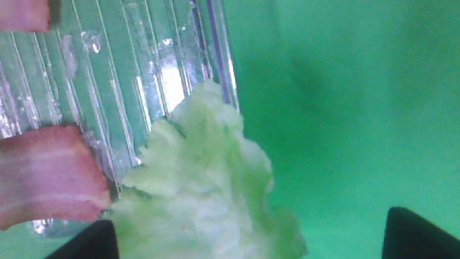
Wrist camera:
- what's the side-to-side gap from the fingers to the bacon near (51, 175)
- Left by 9.2 centimeters.
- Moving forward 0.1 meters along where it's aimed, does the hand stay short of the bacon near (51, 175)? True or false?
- False.
